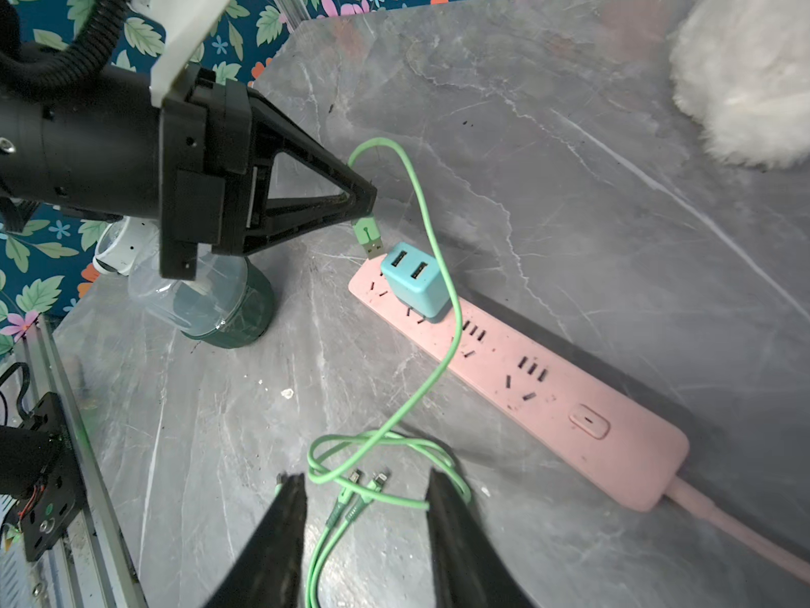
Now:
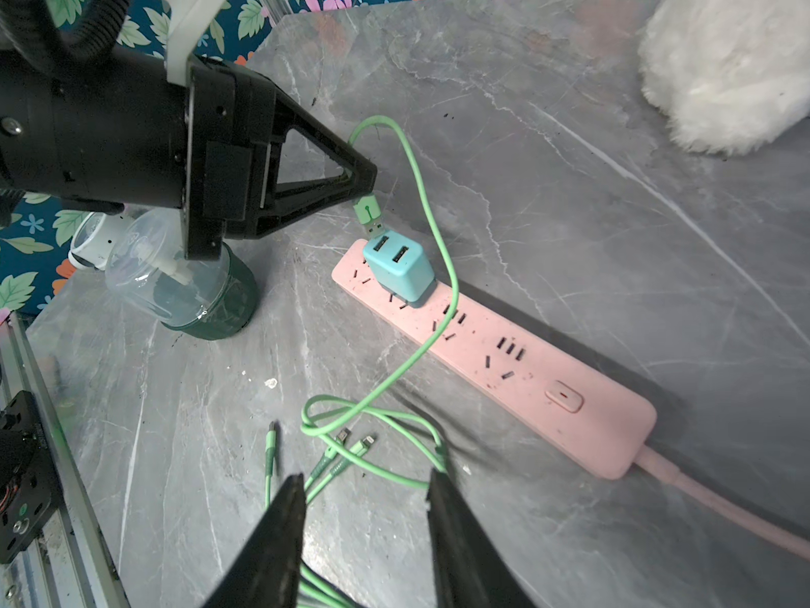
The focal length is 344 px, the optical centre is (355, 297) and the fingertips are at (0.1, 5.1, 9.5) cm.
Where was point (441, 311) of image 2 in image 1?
[460, 327]
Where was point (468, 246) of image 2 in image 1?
[487, 259]
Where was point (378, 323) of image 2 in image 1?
[395, 336]
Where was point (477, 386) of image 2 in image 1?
[497, 405]
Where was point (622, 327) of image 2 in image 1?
[651, 348]
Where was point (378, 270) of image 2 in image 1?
[395, 285]
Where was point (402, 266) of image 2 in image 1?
[420, 283]
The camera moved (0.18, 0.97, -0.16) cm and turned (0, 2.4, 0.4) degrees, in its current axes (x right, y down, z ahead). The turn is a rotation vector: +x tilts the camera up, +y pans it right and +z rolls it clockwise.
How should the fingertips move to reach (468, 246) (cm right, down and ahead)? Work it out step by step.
In image 1: (487, 259)
Lens distortion: small, but non-square pixels can throw off triangulation
Depth: about 28.8 cm
Right of the camera: about 9.4 cm
Down from the camera: about -3.9 cm
From the fingertips = (right, down, depth) - fingertips = (9.4, -3.9, 28.8) - (0.1, 5.1, 9.5) = (9.3, -9.0, 19.3) cm
Between the fingers? no
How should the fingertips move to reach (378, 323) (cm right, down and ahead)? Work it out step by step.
In image 1: (395, 336)
Lens distortion: small, but non-square pixels can throw off triangulation
Depth: about 29.1 cm
Right of the camera = (x - centre x) * depth / focal length = (378 - 355) * 29.1 / 344 = 1.9 cm
Down from the camera = (y - centre y) * depth / focal length = (323 - 297) * 29.1 / 344 = 2.2 cm
From the fingertips = (right, down, depth) - fingertips = (1.9, 2.2, 29.1) - (0.1, 5.1, 9.5) = (1.8, -2.9, 19.6) cm
Between the fingers? no
